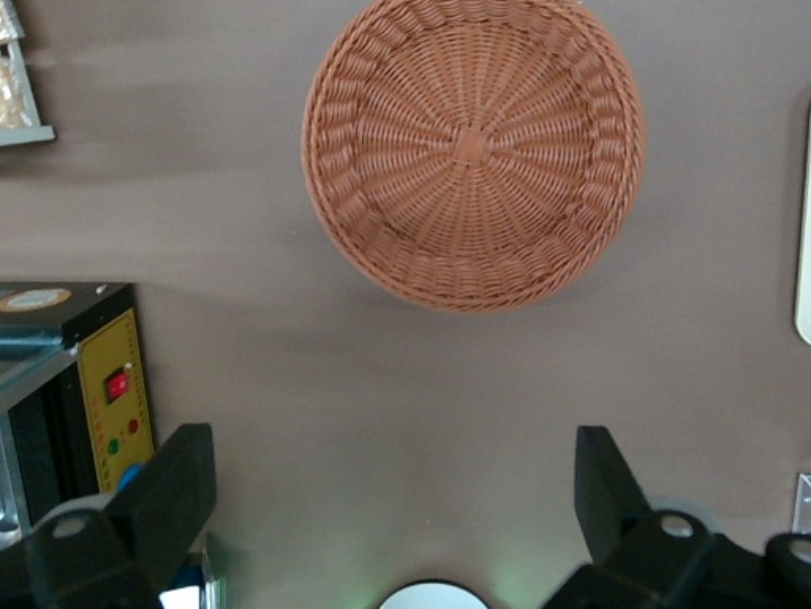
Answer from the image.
The basket at <473, 139> is to the right of the end effector, true? Yes or no?
Answer: Yes
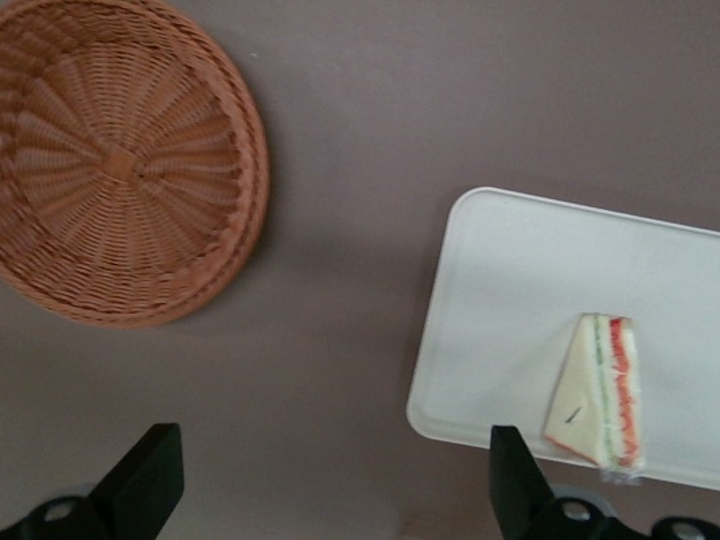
The tray at <510, 296> is to the right of the end effector, true? Yes or no?
Answer: Yes
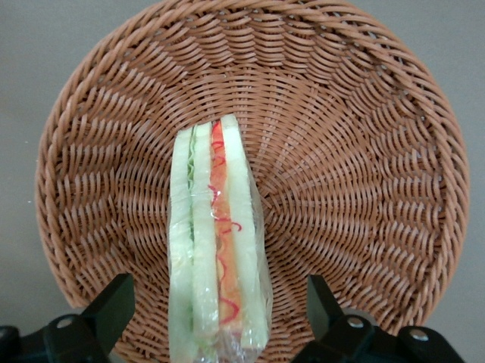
The basket at <341, 151> is to the right of the end effector, true? Yes or no?
Answer: Yes
